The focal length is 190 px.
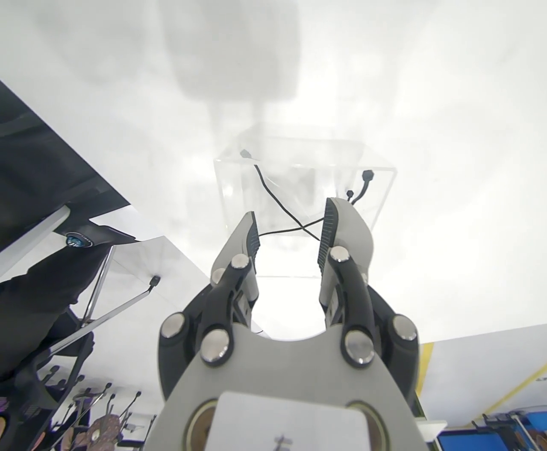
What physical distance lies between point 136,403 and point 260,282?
4.713m

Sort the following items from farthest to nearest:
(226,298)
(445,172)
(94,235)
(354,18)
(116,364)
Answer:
(116,364) > (94,235) > (445,172) > (354,18) > (226,298)

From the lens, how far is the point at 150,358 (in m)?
2.087

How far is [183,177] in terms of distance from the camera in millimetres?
154

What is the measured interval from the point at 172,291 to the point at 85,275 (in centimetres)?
83.5

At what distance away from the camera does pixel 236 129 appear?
132mm

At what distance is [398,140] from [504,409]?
5.670 m

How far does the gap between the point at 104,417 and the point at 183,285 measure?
281.2cm

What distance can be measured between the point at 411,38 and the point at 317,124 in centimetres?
6.4

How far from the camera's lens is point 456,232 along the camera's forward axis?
184 mm

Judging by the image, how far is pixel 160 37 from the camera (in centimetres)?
10.4

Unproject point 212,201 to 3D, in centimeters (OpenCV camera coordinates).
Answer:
(-6.8, -0.8, 16.8)

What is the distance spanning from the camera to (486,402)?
2.923 meters

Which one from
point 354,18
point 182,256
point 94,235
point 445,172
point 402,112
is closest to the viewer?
point 354,18

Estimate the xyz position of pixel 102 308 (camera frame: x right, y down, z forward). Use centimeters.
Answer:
(-151.6, 79.5, 154.3)

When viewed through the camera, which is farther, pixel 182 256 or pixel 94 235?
pixel 182 256

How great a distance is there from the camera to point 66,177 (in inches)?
16.81

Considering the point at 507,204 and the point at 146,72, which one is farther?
the point at 507,204

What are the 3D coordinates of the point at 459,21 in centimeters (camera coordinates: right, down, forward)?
(8.9, -9.9, 9.9)

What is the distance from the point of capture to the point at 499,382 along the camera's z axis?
2447 millimetres

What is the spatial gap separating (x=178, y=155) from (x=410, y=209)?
7.75 inches

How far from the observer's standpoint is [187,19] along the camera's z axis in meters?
0.099

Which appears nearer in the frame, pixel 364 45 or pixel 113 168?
pixel 364 45
